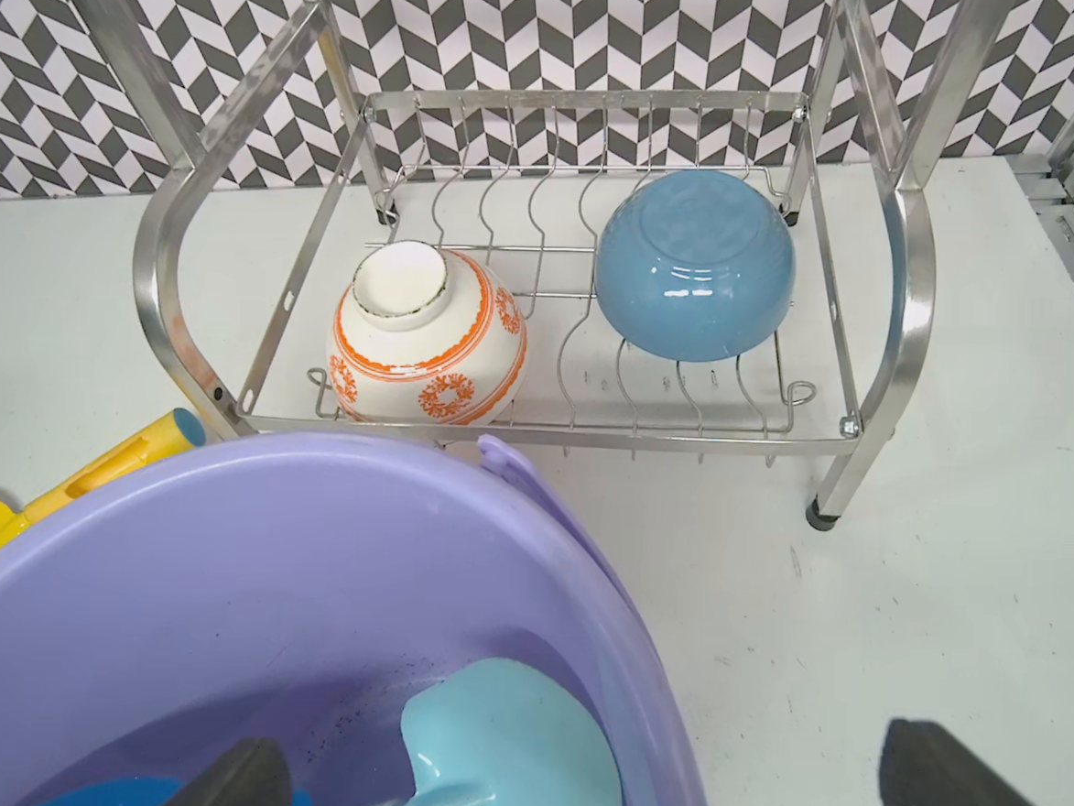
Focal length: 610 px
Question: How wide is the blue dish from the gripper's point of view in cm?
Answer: About 10.2 cm.

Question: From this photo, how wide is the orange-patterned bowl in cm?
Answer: 9.8 cm or so.

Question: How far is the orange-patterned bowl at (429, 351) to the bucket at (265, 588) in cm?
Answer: About 12.8 cm.

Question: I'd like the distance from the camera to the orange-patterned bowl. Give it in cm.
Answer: About 29.4 cm from the camera.

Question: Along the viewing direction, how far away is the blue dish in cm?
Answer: Close to 31.6 cm.

